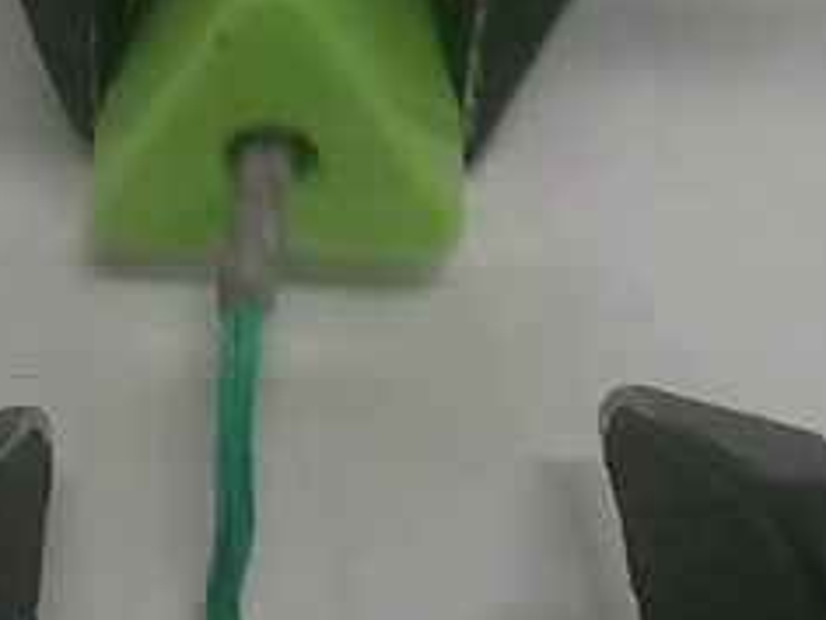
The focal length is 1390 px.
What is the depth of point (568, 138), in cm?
12.5
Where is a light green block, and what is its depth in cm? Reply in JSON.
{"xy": [288, 15], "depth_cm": 10.1}
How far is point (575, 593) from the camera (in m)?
0.106
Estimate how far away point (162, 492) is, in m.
0.111
